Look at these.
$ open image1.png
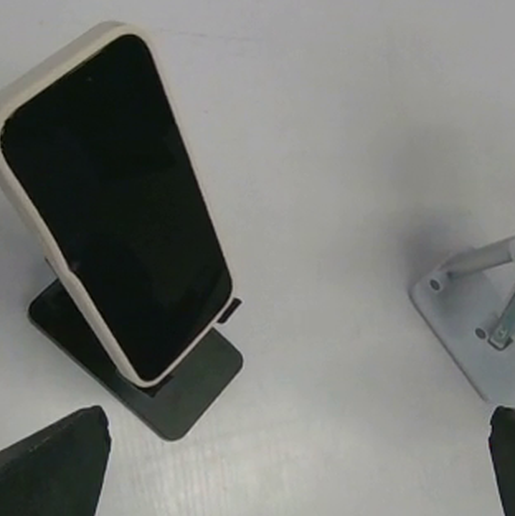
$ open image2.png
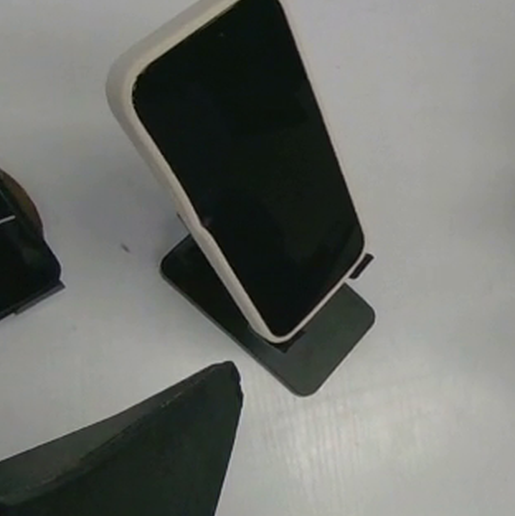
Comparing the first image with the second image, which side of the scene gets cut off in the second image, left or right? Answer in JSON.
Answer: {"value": "right"}
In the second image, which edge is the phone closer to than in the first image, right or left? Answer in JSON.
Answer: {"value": "right"}
